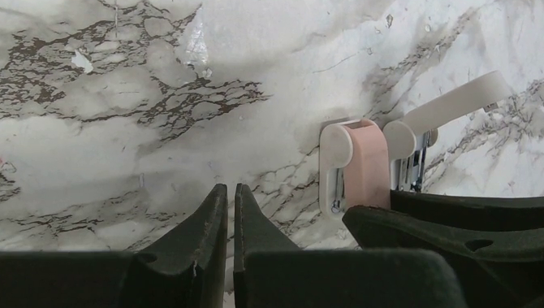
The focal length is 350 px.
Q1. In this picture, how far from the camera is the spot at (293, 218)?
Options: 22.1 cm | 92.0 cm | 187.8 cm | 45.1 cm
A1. 22.1 cm

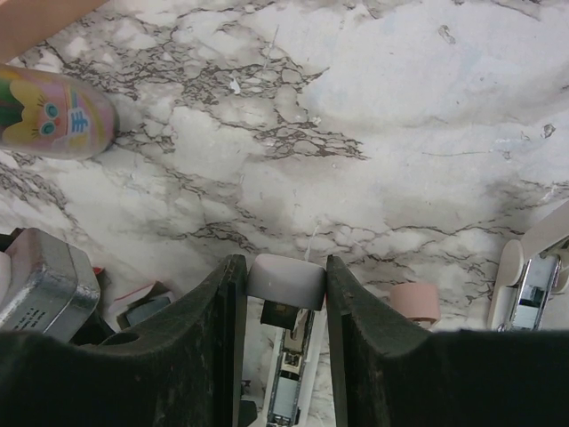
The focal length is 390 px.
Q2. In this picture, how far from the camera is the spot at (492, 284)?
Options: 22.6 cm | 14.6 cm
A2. 22.6 cm

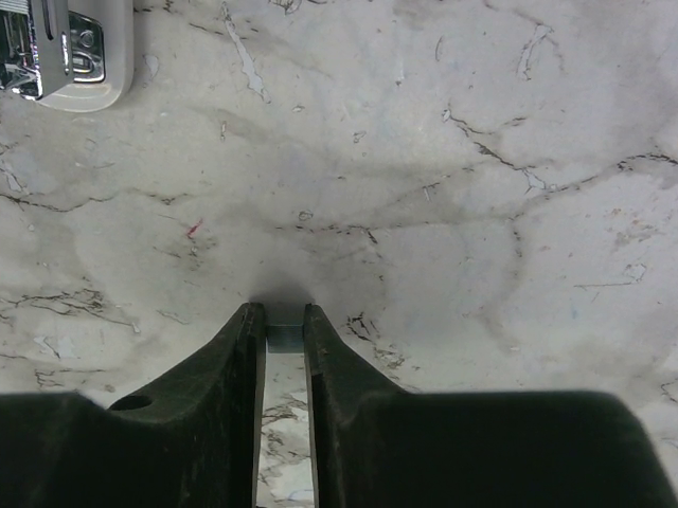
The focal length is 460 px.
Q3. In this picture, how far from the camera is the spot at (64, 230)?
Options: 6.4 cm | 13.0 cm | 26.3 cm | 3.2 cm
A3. 13.0 cm

